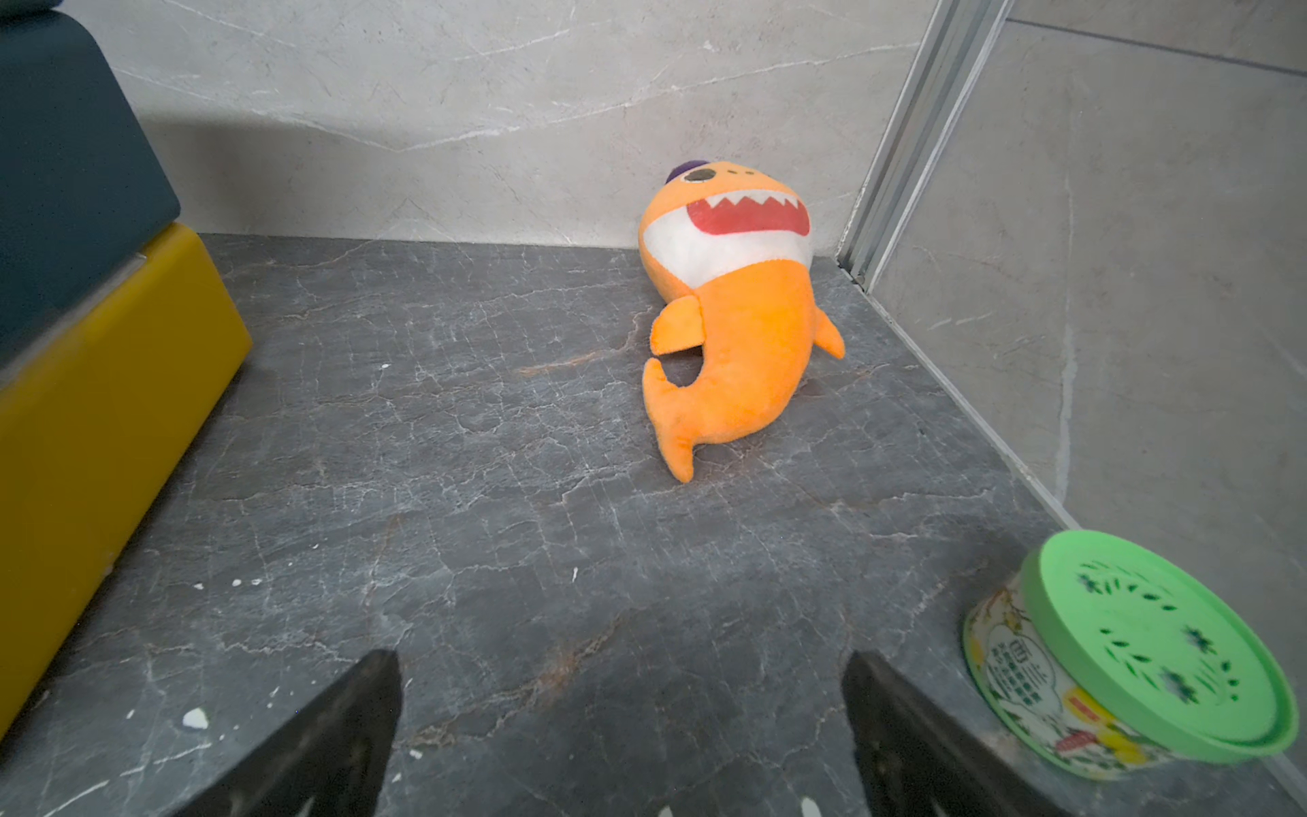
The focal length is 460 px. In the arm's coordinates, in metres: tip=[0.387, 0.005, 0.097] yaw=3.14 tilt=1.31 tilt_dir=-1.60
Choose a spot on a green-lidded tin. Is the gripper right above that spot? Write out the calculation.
Green-lidded tin: at (1118, 665)
Spot straight below the gripper: (620, 783)
Gap right in the image ≈ 0.155 m
Gap up in the image ≈ 0.022 m
Image right, in the arm's axes = (cos(yaw), sin(yaw)) = (cos(3.14), sin(3.14)) = (-1.000, 0.002)
Image up, in the arm's axes = (-sin(yaw), cos(yaw)) = (-0.002, -1.000)
Move = gap right × image right + gap up × image up = 0.155 × (-1.000, 0.002) + 0.022 × (-0.002, -1.000) = (-0.155, -0.022) m
New position = tip + move = (0.387, 0.005) + (-0.155, -0.022) = (0.232, -0.017) m
Distance to move = √((-0.155)² + (-0.022)²) = 0.157 m
Lined up (within 0.02 m)? 0.157 ≥ 0.02, so no
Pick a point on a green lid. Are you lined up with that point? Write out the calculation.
Green lid: at (1150, 642)
Spot straight below the gripper: (620, 783)
Gap right in the image ≈ 0.173 m
Gap up in the image ≈ 0.030 m
Image right, in the arm's axes = (cos(yaw), sin(yaw)) = (cos(3.14), sin(3.14)) = (-1.000, 0.002)
Image up, in the arm's axes = (-sin(yaw), cos(yaw)) = (-0.002, -1.000)
Move = gap right × image right + gap up × image up = 0.173 × (-1.000, 0.002) + 0.030 × (-0.002, -1.000) = (-0.173, -0.030) m
New position = tip + move = (0.387, 0.005) + (-0.173, -0.030) = (0.214, -0.025) m
Distance to move = √((-0.173)² + (-0.030)²) = 0.176 m
Lined up (within 0.02 m)? 0.176 ≥ 0.02, so no
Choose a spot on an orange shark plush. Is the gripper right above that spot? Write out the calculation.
Orange shark plush: at (723, 225)
Spot straight below the gripper: (620, 783)
Gap right in the image ≈ 0.052 m
Gap up in the image ≈ 0.244 m
Image right, in the arm's axes = (cos(yaw), sin(yaw)) = (cos(3.14), sin(3.14)) = (-1.000, 0.002)
Image up, in the arm's axes = (-sin(yaw), cos(yaw)) = (-0.002, -1.000)
Move = gap right × image right + gap up × image up = 0.052 × (-1.000, 0.002) + 0.244 × (-0.002, -1.000) = (-0.052, -0.244) m
New position = tip + move = (0.387, 0.005) + (-0.052, -0.244) = (0.335, -0.239) m
Distance to move = √((-0.052)² + (-0.244)²) = 0.249 m
Lined up (within 0.02 m)? 0.249 ≥ 0.02, so no
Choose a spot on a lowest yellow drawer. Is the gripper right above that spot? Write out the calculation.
Lowest yellow drawer: at (106, 404)
Spot straight below the gripper: (620, 783)
Gap right in the image ≈ -0.208 m
Gap up in the image ≈ 0.097 m
Image right, in the arm's axes = (cos(yaw), sin(yaw)) = (cos(3.14), sin(3.14)) = (-1.000, 0.002)
Image up, in the arm's axes = (-sin(yaw), cos(yaw)) = (-0.002, -1.000)
Move = gap right × image right + gap up × image up = -0.208 × (-1.000, 0.002) + 0.097 × (-0.002, -1.000) = (0.208, -0.097) m
New position = tip + move = (0.387, 0.005) + (0.208, -0.097) = (0.595, -0.092) m
Distance to move = √(0.208² + (-0.097)²) = 0.230 m
Lined up (within 0.02 m)? 0.230 ≥ 0.02, so no
